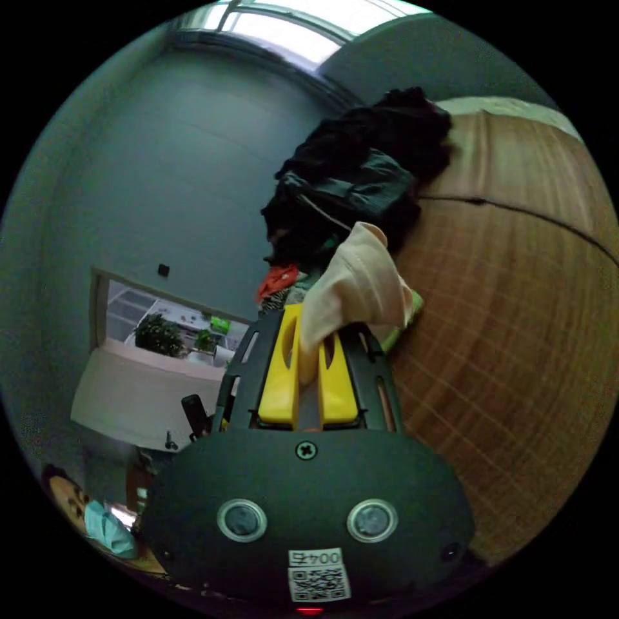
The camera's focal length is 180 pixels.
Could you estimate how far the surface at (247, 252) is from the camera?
That's 1605mm.
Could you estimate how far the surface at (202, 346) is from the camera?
That's 2791mm.
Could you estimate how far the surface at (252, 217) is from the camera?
That's 1503mm.
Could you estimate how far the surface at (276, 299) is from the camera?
That's 755mm.
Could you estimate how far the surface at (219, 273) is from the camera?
That's 1546mm.
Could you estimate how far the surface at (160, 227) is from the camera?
That's 1134mm.
